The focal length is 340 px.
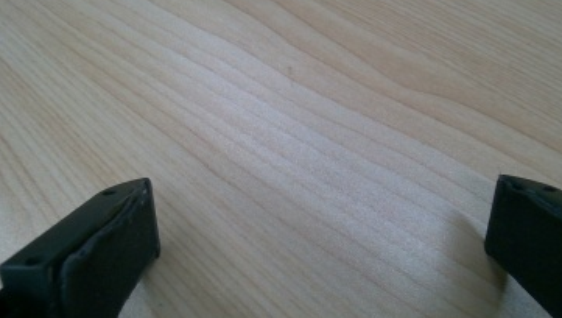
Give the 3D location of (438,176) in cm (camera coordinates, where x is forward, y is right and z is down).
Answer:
(10.3, 4.9, 0.6)

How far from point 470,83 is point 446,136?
26 mm

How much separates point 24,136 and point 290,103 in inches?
3.54

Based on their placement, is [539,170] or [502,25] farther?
[502,25]

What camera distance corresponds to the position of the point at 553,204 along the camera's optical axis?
0.211 ft

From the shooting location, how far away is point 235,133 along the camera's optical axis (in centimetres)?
11.3

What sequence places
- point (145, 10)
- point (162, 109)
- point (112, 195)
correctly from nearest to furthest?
point (112, 195) < point (162, 109) < point (145, 10)

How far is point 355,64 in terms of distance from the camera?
126 millimetres

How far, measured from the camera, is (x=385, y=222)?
0.319ft

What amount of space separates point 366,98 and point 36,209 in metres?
0.111

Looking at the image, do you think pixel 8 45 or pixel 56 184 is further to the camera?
pixel 8 45

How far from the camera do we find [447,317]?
0.278 feet

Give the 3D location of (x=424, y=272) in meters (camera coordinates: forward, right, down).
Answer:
(0.090, 0.039, 0.031)

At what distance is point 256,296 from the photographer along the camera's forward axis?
8.9cm

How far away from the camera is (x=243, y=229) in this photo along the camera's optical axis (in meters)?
0.098

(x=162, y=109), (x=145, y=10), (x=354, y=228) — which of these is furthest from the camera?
(x=145, y=10)

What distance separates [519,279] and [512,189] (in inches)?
0.80

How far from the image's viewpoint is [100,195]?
0.242 feet

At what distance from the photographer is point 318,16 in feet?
0.454

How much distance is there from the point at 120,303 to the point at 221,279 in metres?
0.029

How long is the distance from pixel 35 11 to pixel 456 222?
0.590 ft

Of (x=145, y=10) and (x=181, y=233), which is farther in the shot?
(x=145, y=10)

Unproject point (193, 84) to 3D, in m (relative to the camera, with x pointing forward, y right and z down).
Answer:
(0.123, -0.031, -0.027)
